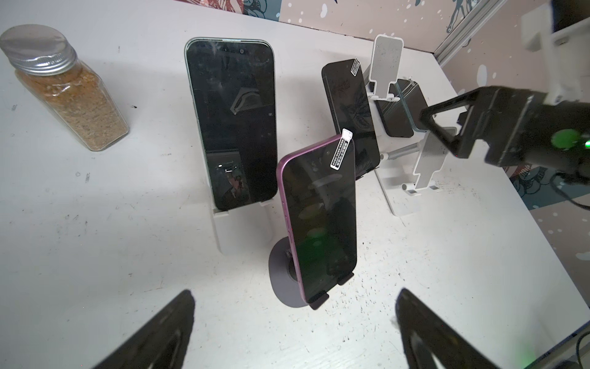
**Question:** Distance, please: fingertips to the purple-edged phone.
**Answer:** approx. 8.5 cm

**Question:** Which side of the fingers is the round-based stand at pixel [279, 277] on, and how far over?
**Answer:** left: 1.6 cm

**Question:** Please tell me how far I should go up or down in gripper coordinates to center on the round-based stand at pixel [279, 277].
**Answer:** down: 13.3 cm

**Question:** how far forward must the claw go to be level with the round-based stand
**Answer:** approx. 12.2 cm

